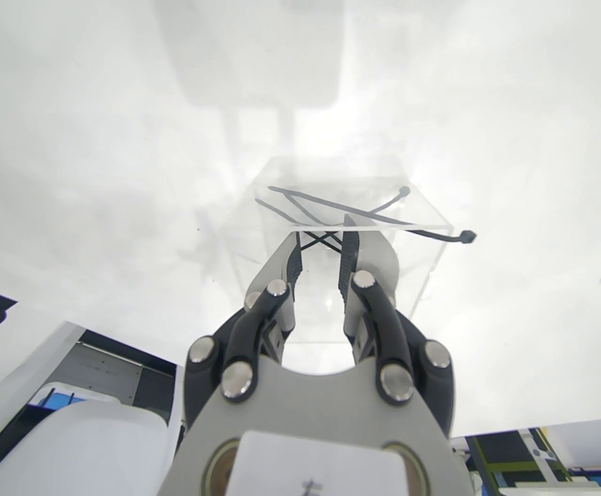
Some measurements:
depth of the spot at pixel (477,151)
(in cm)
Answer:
10.6 cm
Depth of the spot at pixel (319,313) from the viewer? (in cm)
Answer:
18.9 cm
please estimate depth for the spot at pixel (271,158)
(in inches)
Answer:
4.3 in
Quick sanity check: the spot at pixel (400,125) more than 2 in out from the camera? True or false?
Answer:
true
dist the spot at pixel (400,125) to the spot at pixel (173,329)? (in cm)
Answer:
25.6 cm
